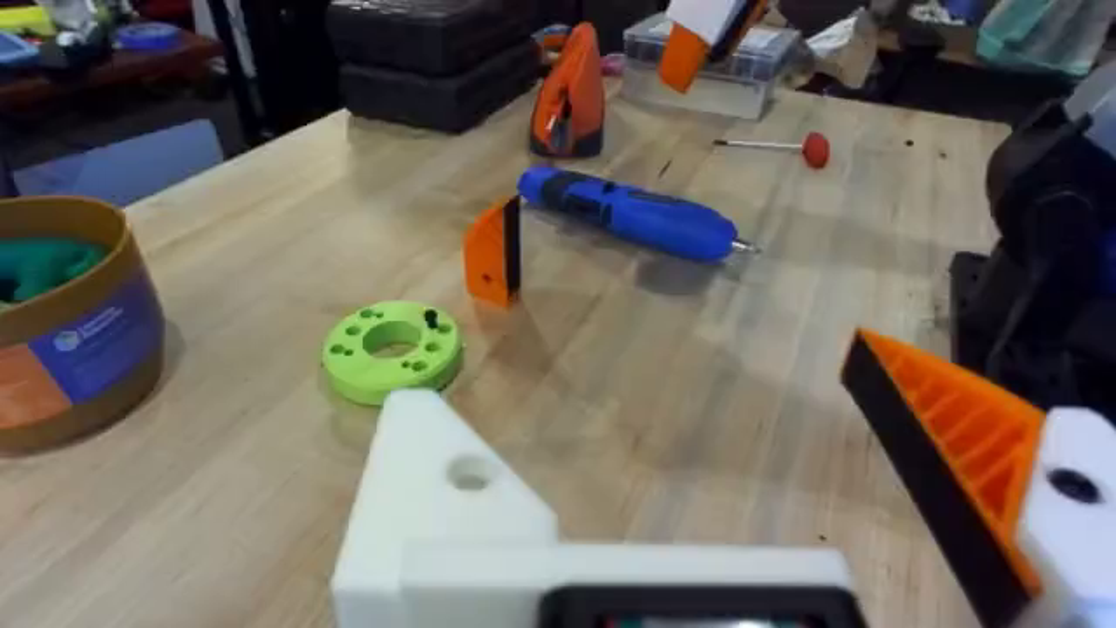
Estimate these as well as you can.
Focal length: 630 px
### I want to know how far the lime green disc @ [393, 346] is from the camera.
About 43.8cm from the camera.

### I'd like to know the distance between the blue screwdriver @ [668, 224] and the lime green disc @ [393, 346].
Roughly 23.9cm in a straight line.

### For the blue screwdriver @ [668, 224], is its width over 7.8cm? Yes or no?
no

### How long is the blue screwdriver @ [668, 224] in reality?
That's around 22.4cm.

